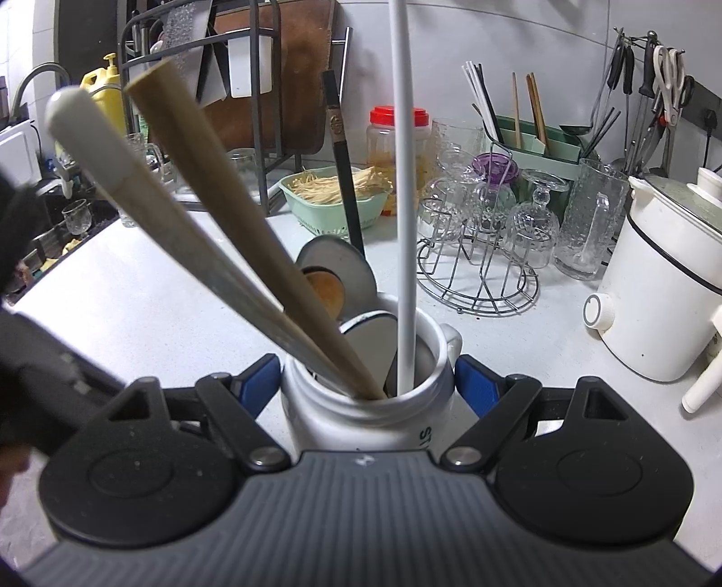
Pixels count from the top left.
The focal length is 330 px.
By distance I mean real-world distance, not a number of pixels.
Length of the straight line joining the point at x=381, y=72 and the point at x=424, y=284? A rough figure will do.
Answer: 38 centimetres
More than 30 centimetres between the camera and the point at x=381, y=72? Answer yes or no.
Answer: yes
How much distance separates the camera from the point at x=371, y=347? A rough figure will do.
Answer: 14 centimetres
